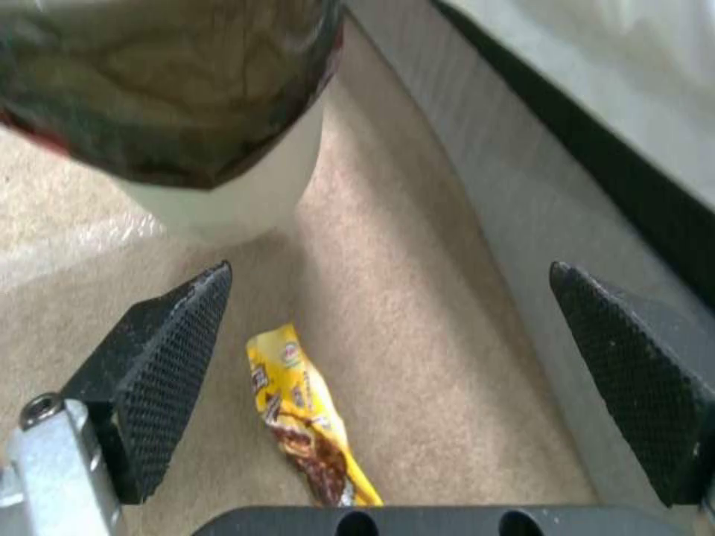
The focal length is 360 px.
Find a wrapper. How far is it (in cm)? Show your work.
Pixel: (310, 417)
Opposite edges: (277, 440), (337, 411)
Apparent span = sqrt((337 - 277)**2 + (440 - 411)**2) = 67 px
True span ~ 7.2 cm
Depth = focal length * true span / apparent span = 360 * 7.2 / 67 = 38.7 cm
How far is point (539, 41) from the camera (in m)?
0.272
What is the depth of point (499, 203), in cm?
42.6
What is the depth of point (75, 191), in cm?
53.4
